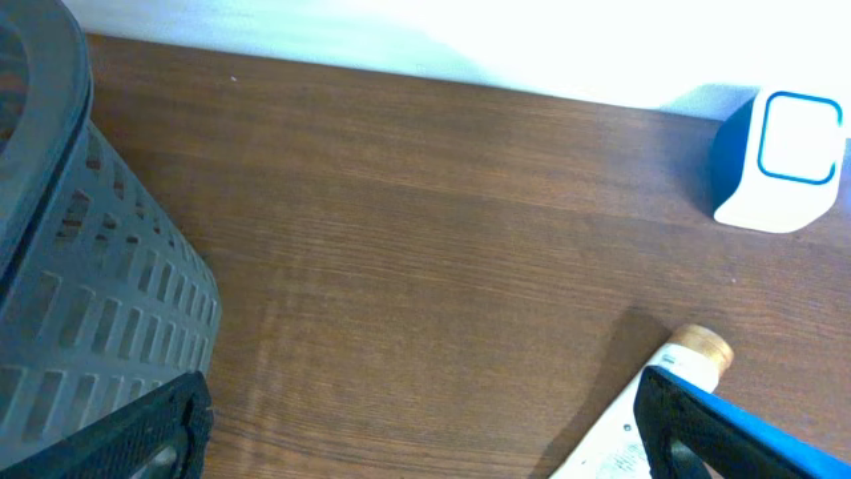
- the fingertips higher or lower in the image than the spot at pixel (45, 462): Higher.
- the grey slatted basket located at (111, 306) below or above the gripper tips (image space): Above.
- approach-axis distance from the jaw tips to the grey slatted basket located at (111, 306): 11.3 centimeters.
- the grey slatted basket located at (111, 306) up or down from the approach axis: Down.
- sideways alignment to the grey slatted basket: Left: 16.3 centimeters.
